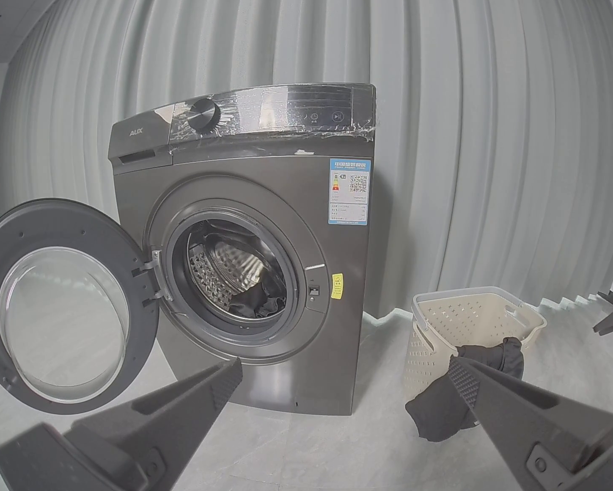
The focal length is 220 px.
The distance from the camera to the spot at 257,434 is 53.1 centimetres.
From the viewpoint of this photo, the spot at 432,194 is 84.6 centimetres away.
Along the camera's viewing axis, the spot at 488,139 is 69.2 centimetres out.
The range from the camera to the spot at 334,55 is 72.0 centimetres.
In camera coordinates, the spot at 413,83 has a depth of 71.3 centimetres.
